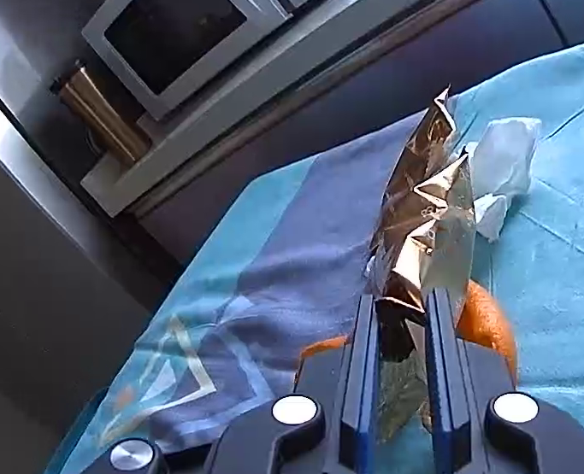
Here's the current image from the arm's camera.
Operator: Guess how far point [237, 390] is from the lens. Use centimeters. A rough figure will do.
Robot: 32 centimeters
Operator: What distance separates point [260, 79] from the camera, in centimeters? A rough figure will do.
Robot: 66 centimeters
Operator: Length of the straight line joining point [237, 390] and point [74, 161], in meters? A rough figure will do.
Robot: 0.71 meters
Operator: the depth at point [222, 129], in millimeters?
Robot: 728 millimeters
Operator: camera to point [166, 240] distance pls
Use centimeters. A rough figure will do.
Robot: 91 centimeters
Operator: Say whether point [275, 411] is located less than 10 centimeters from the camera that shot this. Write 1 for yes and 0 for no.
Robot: 1
